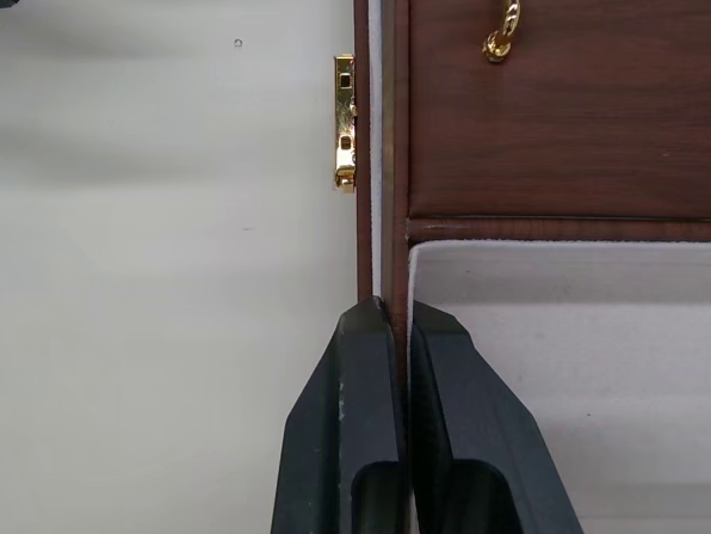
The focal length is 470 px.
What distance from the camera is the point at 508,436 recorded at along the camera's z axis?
62 mm

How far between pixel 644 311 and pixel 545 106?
5.8 cm

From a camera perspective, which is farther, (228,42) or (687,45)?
(228,42)

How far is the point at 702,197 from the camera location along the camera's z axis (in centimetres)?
8.4

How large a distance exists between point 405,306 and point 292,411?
25 millimetres

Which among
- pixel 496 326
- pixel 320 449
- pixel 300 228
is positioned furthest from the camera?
pixel 300 228

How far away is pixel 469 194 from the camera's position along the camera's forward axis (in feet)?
0.263

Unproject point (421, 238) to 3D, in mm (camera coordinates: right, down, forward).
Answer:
(11, -5, 78)

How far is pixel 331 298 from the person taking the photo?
170 millimetres

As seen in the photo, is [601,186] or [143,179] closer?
[601,186]

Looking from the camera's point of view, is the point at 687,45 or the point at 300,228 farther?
the point at 300,228

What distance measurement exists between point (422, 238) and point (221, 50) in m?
0.144

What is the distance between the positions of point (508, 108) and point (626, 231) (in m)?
0.030

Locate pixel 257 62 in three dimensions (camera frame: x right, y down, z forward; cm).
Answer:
(-3.8, -7.9, 17.9)

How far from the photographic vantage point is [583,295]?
10.7 centimetres

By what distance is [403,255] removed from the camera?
0.077 meters

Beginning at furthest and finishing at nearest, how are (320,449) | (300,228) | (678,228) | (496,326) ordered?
(300,228), (496,326), (678,228), (320,449)

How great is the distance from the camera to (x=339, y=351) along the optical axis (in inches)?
2.82

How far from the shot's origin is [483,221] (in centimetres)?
7.8

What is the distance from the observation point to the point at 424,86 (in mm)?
81

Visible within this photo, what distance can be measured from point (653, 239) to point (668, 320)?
39mm

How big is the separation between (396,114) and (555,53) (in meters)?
0.033

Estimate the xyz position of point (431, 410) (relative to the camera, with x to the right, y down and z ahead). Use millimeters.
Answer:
(11, 21, 66)
